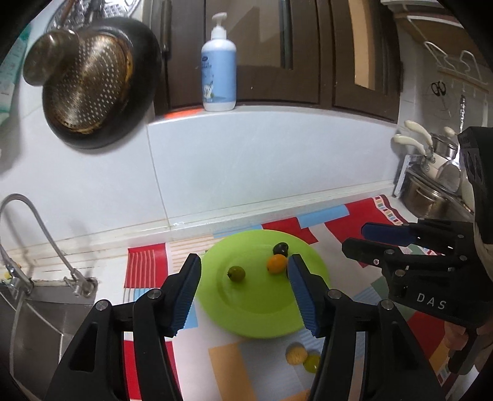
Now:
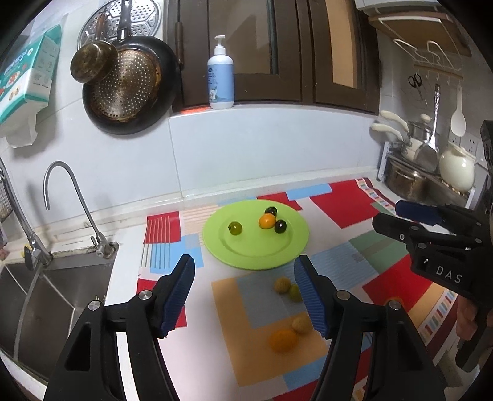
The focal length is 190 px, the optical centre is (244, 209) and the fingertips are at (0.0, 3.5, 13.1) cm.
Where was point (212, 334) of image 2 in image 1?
out of view
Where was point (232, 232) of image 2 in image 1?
[233, 280]
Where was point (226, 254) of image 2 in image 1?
[225, 312]
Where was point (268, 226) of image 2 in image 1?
[278, 271]
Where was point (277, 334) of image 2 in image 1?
out of view
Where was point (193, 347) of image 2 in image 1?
out of view
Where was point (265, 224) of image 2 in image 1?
[275, 268]
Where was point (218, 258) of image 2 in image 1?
[215, 320]
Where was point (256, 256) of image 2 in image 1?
[264, 315]
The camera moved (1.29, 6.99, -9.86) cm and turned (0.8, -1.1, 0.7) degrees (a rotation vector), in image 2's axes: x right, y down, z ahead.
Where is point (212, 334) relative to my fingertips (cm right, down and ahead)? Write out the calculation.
In image 1: out of view, so can't triangulate
Estimated depth: about 22.0 cm
Right of the camera: about -4.5 cm
Down from the camera: about 17.5 cm
From the fingertips = (right, down, depth) - fingertips = (-4.5, 17.5, 22.0) - (0.0, 3.5, 13.1) = (-4.5, 14.0, 8.9) cm
Between the fingers? no
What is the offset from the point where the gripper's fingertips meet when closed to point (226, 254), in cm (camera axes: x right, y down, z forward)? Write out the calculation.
In image 1: (225, 312)
Lens distortion: too large to triangulate
Estimated depth: about 33.6 cm
Right of the camera: about -3.3 cm
Down from the camera: about 8.2 cm
From the fingertips = (right, down, depth) - fingertips = (-3.3, 8.2, 33.6) - (0.0, 3.5, 13.1) = (-3.3, 4.7, 20.5) cm
Between the fingers? no
